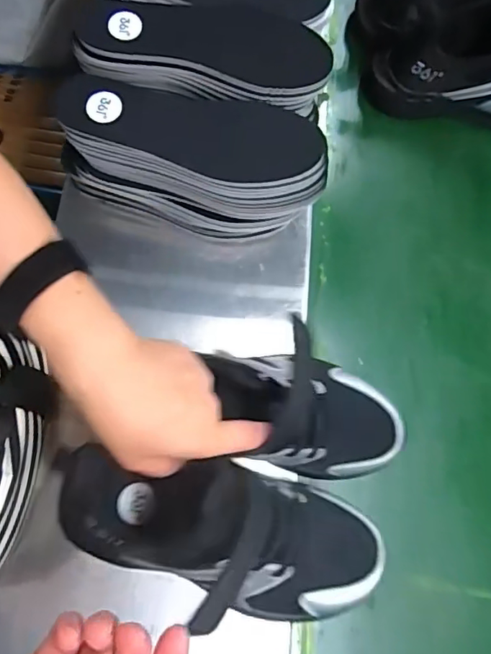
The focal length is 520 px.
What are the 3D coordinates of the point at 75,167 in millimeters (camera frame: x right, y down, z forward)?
(-151, -143, 424)

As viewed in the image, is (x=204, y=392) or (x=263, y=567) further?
(x=263, y=567)

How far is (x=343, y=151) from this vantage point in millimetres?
547

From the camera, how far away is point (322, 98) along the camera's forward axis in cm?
54.0

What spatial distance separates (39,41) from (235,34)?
444mm

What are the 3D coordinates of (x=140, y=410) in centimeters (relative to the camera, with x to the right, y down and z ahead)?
(-6.1, 4.2, 29.4)

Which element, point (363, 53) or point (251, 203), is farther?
point (363, 53)

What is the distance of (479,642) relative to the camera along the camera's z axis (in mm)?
475

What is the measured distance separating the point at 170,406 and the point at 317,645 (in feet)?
0.884

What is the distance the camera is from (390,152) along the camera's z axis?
0.549 m

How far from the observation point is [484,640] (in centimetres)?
47.6

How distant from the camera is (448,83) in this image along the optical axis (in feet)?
1.660

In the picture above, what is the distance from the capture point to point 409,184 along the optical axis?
1.764ft

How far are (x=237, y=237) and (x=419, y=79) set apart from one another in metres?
0.245

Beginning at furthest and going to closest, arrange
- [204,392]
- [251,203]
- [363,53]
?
[363,53] → [251,203] → [204,392]

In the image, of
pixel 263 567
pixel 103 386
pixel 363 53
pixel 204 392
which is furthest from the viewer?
pixel 363 53

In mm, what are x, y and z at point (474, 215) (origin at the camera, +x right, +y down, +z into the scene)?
(221, -118, 531)

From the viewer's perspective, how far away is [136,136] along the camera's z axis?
14.65 inches

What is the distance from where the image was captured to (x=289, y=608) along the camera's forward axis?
0.389m

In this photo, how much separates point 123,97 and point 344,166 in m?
0.256

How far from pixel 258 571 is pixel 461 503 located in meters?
0.223

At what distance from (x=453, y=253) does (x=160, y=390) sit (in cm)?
35.0

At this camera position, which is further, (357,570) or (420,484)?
(420,484)
